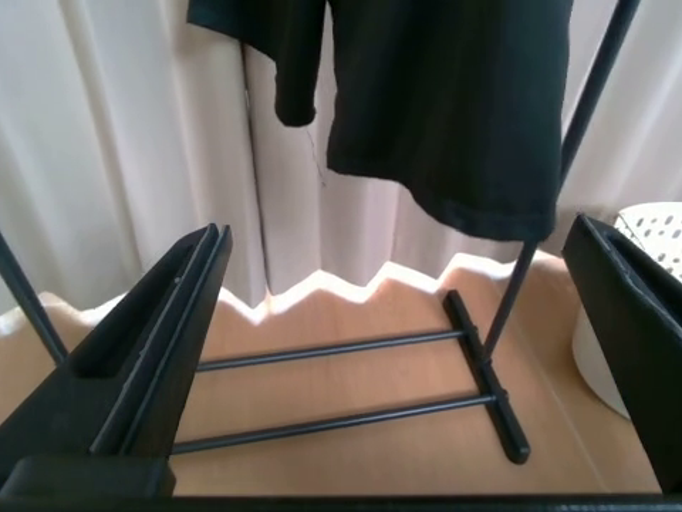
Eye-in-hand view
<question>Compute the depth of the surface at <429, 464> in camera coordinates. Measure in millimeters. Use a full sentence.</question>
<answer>In camera coordinates, the surface at <429, 464> has a depth of 856 mm.</answer>
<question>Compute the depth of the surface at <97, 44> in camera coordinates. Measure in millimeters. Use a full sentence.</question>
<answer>In camera coordinates, the surface at <97, 44> has a depth of 739 mm.</answer>
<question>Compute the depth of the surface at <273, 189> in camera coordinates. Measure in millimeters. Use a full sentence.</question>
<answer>In camera coordinates, the surface at <273, 189> has a depth of 967 mm.</answer>
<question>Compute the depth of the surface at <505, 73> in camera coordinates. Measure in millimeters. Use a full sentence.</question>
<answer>In camera coordinates, the surface at <505, 73> has a depth of 262 mm.</answer>
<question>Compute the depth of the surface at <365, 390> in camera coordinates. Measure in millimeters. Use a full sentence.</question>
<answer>In camera coordinates, the surface at <365, 390> has a depth of 972 mm.</answer>
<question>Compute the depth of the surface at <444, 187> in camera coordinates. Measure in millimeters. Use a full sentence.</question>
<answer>In camera coordinates, the surface at <444, 187> has a depth of 315 mm.</answer>
